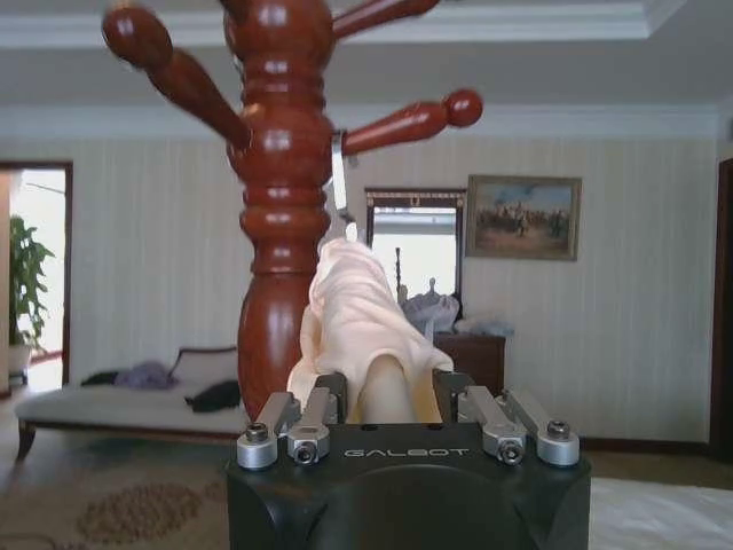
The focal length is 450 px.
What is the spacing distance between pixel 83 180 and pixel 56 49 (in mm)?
1266

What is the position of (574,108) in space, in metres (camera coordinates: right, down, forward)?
(1.510, -1.270, 3.297)

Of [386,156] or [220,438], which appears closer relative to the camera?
[220,438]

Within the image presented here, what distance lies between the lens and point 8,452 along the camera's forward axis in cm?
299.3

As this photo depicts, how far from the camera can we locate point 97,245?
11.778ft

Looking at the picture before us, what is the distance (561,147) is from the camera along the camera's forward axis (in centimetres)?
331.4

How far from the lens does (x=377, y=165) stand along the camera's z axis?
3414 millimetres

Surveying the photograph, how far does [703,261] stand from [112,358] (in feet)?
14.931

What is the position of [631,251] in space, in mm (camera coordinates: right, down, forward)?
(1922, -216, 3283)

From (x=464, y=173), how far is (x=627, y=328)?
64.86 inches

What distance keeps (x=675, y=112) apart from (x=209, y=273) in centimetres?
367.2

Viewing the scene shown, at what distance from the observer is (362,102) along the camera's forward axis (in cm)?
329.4

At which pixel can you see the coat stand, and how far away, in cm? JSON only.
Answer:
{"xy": [281, 206], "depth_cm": 34.0}

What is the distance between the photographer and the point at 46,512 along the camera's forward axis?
227.9 centimetres

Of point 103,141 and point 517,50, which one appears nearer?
point 517,50

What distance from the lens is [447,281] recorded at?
10.931ft

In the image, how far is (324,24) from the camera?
34.7 centimetres
